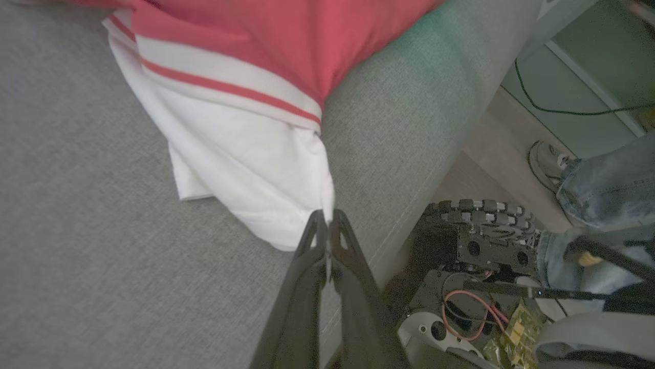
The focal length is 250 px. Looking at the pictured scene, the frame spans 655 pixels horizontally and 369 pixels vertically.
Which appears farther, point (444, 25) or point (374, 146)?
point (444, 25)

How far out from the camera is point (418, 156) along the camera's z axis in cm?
20.1

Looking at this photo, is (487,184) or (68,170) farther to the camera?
(487,184)

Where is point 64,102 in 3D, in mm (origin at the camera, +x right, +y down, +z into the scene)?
(-140, -49, 125)

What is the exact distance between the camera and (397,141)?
19.3 centimetres

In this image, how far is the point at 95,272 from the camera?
0.115m

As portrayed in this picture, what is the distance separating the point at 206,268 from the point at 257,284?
2.8 cm

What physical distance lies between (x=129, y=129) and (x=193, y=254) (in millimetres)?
77

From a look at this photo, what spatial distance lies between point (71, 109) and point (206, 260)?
108 mm

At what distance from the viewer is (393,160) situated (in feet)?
0.622

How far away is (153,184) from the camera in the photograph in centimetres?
13.0

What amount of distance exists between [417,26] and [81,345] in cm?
31.9

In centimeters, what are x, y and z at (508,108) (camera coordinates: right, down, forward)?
(53.0, -25.3, 71.3)

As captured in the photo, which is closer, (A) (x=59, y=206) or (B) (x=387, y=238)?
(A) (x=59, y=206)

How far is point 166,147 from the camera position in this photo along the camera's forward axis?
136mm

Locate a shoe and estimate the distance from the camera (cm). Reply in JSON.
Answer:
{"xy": [547, 161], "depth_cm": 68.6}

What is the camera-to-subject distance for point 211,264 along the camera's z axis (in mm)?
133

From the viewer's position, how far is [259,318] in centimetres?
13.7
